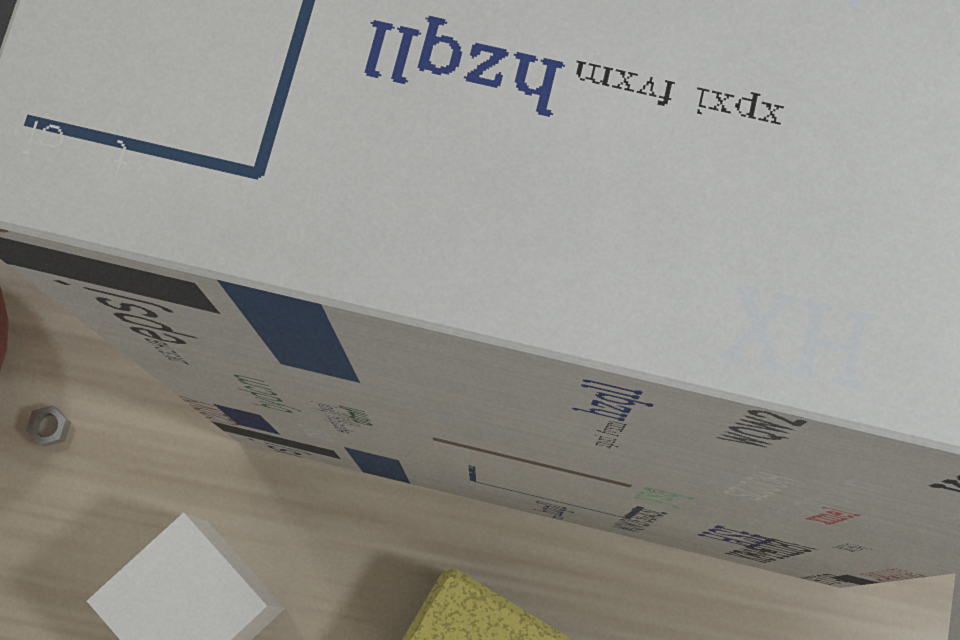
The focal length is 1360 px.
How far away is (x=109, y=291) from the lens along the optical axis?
0.634 feet

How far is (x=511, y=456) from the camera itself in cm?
26.2

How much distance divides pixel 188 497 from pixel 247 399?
0.10 meters

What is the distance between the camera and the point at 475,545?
36.5 cm

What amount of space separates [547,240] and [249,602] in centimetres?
19.3

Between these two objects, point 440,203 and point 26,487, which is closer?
point 440,203

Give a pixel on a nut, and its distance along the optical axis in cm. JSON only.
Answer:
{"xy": [37, 420], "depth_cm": 37.0}

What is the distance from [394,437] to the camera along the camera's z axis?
0.28 m

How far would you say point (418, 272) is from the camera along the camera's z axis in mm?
167

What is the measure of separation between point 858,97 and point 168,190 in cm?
8.7

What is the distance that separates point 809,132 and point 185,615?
218mm

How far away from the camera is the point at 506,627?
333mm

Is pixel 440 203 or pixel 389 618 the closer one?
pixel 440 203

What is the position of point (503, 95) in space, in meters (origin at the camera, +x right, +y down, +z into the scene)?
(0.003, -0.028, 0.172)

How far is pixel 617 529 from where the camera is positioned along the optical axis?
352mm

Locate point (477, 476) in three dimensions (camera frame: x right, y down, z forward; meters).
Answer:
(-0.001, 0.036, 0.311)

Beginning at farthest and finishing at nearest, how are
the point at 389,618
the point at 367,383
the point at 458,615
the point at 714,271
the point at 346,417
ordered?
the point at 389,618, the point at 458,615, the point at 346,417, the point at 367,383, the point at 714,271

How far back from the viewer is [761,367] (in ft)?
0.54
